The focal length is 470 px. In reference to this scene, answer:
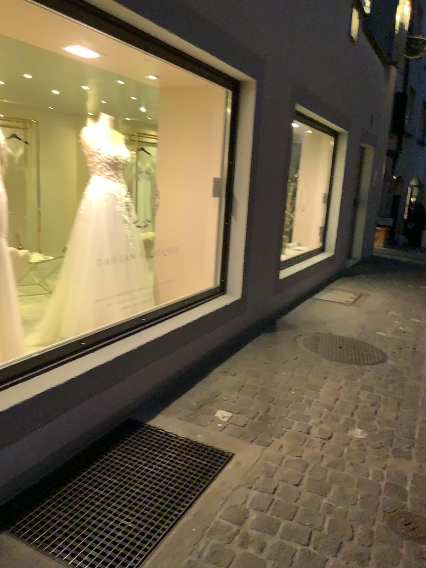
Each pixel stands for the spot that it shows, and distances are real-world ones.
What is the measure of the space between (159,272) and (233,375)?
123cm

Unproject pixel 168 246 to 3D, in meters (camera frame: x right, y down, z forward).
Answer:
(-0.37, -0.27, 4.02)

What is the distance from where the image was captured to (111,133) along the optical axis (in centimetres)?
341

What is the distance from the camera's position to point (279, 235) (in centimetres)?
439

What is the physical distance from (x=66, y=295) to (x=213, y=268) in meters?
1.21

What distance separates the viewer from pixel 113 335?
2.67m

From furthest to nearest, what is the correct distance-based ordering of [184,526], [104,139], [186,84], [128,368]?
1. [186,84]
2. [104,139]
3. [128,368]
4. [184,526]

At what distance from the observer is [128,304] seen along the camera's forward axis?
3492mm

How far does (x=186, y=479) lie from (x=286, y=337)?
214cm

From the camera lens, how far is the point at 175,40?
2600 mm

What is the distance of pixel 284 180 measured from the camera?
171 inches

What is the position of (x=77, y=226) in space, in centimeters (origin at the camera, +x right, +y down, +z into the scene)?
(-100, -38, 348)

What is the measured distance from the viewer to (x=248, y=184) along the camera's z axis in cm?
375

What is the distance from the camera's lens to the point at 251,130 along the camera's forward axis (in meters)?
3.66

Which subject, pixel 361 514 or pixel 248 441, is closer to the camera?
pixel 361 514

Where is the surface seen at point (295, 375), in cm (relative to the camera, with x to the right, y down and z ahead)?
(58, 68, 330)

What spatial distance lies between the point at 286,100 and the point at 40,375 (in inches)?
126

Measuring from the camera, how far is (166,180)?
3938 mm

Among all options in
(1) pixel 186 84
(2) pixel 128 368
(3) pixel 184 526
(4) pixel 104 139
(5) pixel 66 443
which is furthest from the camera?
(1) pixel 186 84

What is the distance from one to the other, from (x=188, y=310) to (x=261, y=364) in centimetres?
67

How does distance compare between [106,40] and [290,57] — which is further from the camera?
[290,57]

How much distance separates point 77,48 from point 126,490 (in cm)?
231
